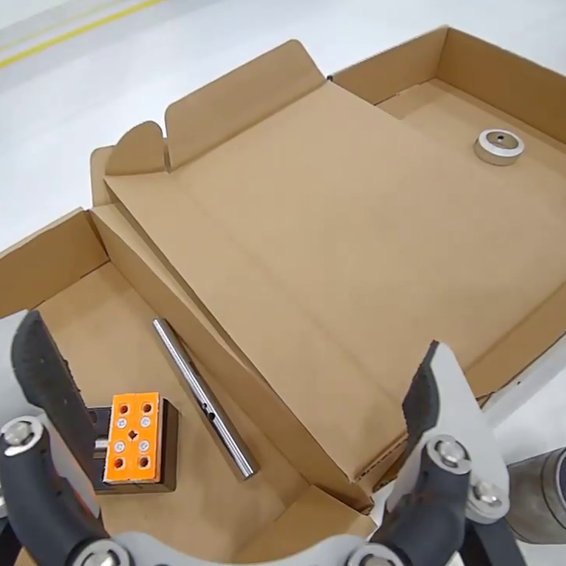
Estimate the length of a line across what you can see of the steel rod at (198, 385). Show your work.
True size ≈ 15.0 cm
Opposite edges: (160, 318), (250, 476)
Size in the image = √((250 - 160)² + (476 - 318)²) = 182 px
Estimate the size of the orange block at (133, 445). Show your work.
True size ≈ 5.7 cm
Opposite edges: (133, 484), (134, 393)
Size in the image = √((134 - 133)² + (484 - 393)²) = 91 px
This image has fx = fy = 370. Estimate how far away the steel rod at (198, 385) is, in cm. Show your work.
Distance = focal length · true size / size in the image = 370 · 15.0 / 182 = 30.5 cm
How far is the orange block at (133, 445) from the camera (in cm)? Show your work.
Distance = focal length · true size / size in the image = 370 · 5.7 / 91 = 23.2 cm
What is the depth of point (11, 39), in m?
2.281
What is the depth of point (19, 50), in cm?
221.5
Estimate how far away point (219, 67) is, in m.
1.924
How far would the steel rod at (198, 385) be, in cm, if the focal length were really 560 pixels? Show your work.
Distance = focal length · true size / size in the image = 560 · 15.0 / 182 = 46.2 cm
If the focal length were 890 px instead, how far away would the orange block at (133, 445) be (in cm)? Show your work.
Distance = focal length · true size / size in the image = 890 · 5.7 / 91 = 55.7 cm
